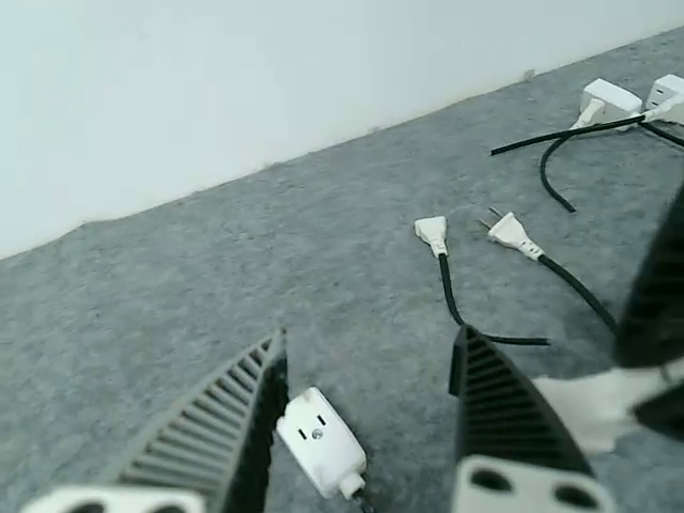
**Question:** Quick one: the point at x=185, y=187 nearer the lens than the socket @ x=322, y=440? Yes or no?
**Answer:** No

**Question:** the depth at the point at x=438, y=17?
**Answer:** That's 48.0 centimetres.

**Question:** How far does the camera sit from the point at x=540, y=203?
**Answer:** Around 38.2 centimetres.

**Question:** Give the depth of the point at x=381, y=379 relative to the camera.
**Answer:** Estimated at 28.3 centimetres.

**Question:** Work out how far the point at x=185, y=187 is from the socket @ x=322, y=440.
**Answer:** I'd say 31.5 centimetres.

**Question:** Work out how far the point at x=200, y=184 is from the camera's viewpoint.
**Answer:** Estimated at 47.7 centimetres.

